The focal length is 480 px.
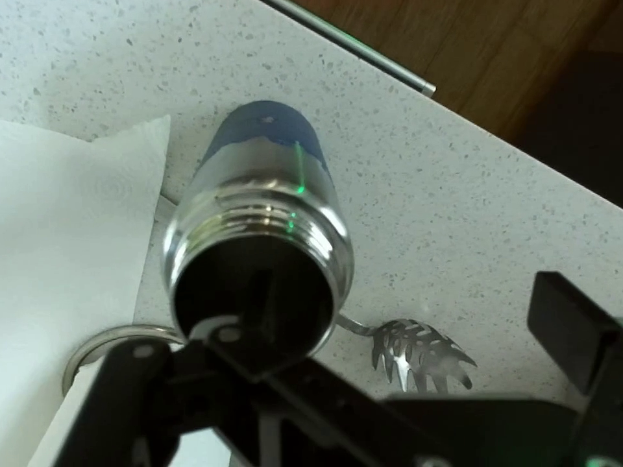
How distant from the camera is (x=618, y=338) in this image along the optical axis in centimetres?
11.6

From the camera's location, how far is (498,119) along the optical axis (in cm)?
123.8

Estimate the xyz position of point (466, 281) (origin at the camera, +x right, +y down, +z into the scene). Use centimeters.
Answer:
(12.8, 4.0, 39.1)

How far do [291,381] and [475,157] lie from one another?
0.30 m

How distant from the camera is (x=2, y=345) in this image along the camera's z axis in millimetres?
343

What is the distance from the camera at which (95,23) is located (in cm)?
29.5

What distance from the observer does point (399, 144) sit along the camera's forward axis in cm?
34.0

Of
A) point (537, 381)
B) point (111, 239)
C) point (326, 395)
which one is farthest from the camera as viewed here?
point (537, 381)

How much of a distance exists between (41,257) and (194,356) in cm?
27.9

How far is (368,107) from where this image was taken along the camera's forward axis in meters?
0.33

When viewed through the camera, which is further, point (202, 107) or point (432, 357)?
point (432, 357)

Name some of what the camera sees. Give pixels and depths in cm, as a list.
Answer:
- open flask (262,194): 16.7 cm
- pronged steel spoon (412,343): 38.0 cm

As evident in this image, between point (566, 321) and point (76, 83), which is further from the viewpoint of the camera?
point (76, 83)

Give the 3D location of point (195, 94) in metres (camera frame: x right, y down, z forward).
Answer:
(-0.077, -0.092, 0.316)

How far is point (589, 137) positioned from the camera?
0.96m

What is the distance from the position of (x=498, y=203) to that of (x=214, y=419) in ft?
1.01

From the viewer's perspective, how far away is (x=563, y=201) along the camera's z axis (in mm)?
369

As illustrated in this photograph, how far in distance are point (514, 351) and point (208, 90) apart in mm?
337
